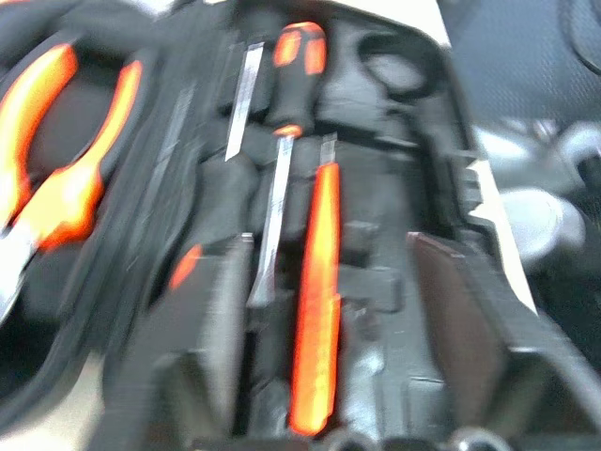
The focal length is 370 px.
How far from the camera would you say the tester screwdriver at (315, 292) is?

13.2 centimeters

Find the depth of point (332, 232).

14.9 centimeters

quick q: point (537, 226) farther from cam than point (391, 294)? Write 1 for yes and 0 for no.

1

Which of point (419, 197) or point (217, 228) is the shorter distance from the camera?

point (217, 228)

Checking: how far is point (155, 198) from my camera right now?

13.2 centimeters

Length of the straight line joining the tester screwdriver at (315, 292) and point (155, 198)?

6.6 centimeters

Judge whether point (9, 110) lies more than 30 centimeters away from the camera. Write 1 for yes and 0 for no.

0

